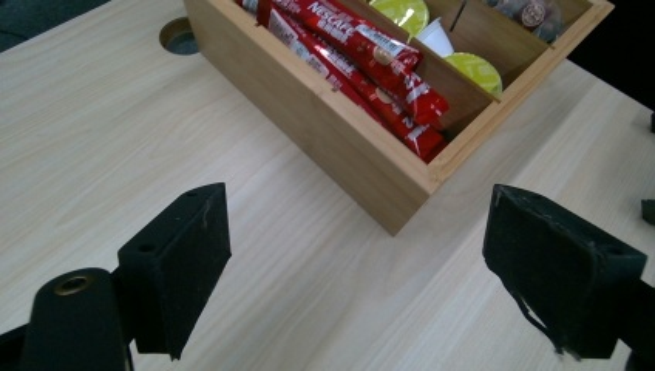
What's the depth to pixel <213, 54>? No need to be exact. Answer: About 11 inches
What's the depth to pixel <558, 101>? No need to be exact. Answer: About 12 inches
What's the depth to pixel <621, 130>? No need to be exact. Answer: About 12 inches
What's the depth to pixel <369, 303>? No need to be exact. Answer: About 8 inches
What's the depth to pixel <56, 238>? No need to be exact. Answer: About 9 inches
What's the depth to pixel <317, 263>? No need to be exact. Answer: About 9 inches
